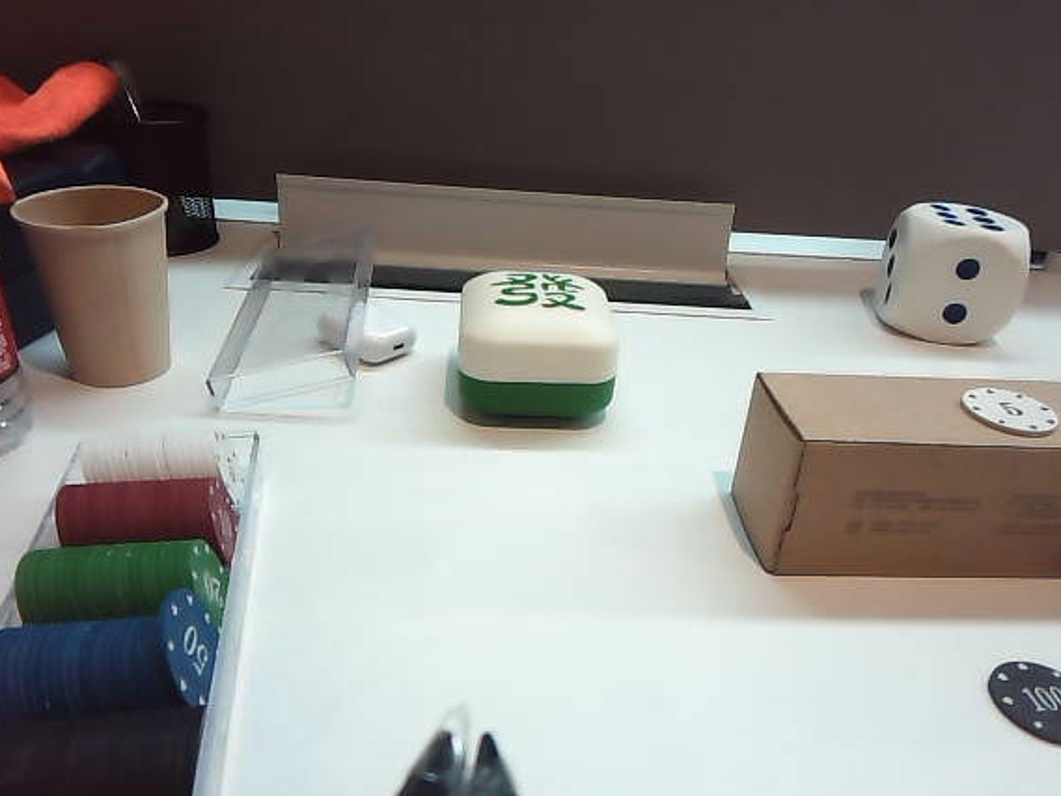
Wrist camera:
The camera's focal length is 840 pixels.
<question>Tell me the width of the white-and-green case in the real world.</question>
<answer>0.084 m</answer>
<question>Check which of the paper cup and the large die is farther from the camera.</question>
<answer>The large die</answer>
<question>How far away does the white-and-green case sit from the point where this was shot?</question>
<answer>0.436 m</answer>
